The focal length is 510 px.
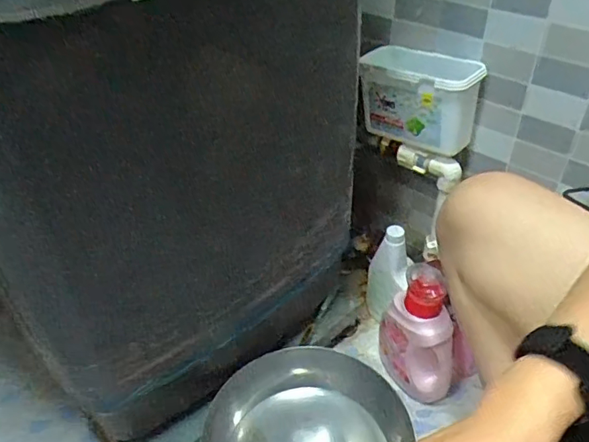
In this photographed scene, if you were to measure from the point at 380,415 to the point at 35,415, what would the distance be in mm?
572

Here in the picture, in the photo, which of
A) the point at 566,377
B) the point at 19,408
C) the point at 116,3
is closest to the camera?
the point at 566,377

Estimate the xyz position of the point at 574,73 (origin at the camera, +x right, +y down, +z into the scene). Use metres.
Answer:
(0.350, -0.185, 0.641)

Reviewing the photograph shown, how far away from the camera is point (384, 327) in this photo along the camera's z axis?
86.1 cm

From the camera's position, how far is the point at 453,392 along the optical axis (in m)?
0.832

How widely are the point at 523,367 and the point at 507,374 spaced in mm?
10

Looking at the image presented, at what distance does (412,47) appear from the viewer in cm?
74.9

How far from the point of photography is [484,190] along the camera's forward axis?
1.772 feet

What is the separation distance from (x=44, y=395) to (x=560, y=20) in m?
0.973

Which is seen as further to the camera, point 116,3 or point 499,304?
point 499,304

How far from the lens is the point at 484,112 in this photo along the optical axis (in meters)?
0.746

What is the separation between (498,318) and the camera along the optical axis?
52.7 centimetres

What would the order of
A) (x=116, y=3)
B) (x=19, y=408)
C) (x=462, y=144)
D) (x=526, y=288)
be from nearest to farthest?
(x=116, y=3)
(x=526, y=288)
(x=462, y=144)
(x=19, y=408)

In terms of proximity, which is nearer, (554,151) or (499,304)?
(499,304)

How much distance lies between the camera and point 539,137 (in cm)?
71.4

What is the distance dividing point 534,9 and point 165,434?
0.754 metres

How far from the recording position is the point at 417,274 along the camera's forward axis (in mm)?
732

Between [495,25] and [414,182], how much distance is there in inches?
11.95

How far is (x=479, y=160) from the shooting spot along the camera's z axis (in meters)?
0.783

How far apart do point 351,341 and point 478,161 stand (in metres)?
0.386

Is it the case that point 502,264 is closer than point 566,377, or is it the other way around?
point 566,377

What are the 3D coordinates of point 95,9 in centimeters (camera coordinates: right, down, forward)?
(-14.5, -15.4, 37.4)

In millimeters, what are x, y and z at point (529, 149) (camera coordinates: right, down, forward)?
(335, -103, 732)
